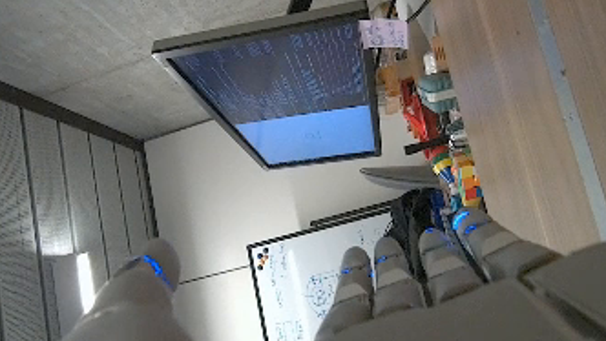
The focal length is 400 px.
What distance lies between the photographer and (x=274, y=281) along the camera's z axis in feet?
6.663

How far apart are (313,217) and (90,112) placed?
1285mm

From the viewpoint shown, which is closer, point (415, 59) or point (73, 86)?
point (415, 59)

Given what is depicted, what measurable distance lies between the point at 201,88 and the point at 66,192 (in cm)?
142.4

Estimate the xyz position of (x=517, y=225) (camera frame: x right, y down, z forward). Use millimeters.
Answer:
(210, 51, 388)

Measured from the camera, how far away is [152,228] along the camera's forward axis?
2477 millimetres

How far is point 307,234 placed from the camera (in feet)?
6.705

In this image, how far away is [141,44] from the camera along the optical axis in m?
1.738

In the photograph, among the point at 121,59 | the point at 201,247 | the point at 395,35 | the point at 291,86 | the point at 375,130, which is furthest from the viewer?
the point at 201,247

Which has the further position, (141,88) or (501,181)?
(141,88)

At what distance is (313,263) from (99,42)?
1284 mm

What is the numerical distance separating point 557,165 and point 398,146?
2022mm

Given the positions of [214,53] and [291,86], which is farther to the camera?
[291,86]

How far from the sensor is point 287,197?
7.720 feet

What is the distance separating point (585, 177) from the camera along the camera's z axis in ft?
0.800

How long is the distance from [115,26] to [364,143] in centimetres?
107.9

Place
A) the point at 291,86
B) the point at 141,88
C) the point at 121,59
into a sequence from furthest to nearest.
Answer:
the point at 141,88 > the point at 121,59 > the point at 291,86

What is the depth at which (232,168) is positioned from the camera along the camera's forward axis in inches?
97.15

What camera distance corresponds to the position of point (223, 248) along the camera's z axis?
238.6 cm

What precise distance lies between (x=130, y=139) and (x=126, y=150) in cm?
9.3

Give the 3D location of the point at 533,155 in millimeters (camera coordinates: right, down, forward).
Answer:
(182, -9, 316)

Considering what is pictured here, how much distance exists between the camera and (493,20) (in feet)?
1.122

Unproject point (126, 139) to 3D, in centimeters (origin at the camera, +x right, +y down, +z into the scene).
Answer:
(-106.4, -16.0, 249.6)
